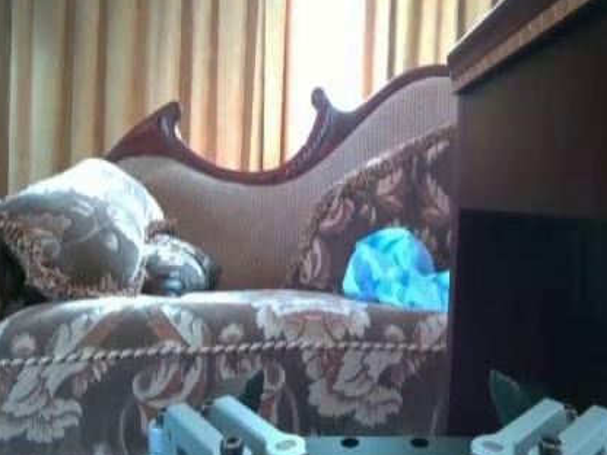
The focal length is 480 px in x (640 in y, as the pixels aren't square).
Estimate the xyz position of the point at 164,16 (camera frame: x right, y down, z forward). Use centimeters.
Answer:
(-69.4, -79.7, 246.2)

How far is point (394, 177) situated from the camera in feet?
5.333

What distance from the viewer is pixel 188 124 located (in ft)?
8.284

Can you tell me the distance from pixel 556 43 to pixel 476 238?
0.241m

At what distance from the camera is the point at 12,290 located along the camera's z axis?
1.069 m

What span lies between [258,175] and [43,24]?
1368 millimetres

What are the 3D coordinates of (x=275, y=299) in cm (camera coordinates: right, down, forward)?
(-6.4, 12.9, 114.0)

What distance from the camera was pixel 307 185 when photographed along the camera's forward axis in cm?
189.2

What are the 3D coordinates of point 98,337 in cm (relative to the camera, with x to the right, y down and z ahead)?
(-38.8, 15.8, 94.4)

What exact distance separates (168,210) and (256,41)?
0.988 meters

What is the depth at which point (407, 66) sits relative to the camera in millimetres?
2512

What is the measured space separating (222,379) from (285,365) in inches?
4.73

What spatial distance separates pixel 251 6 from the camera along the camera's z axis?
2466mm

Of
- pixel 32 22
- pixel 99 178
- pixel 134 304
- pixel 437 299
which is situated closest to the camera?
pixel 134 304

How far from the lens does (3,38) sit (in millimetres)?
2518

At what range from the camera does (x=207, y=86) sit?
8.187 feet

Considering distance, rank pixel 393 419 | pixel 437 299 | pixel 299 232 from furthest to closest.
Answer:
1. pixel 299 232
2. pixel 437 299
3. pixel 393 419

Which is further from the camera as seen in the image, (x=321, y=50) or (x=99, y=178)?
(x=321, y=50)

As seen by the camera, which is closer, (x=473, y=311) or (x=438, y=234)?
(x=473, y=311)

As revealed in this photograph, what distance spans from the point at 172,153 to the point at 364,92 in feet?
3.501

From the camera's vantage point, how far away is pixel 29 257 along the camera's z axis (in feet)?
3.458

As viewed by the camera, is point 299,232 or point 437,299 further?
point 299,232

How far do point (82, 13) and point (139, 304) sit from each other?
1.859 metres
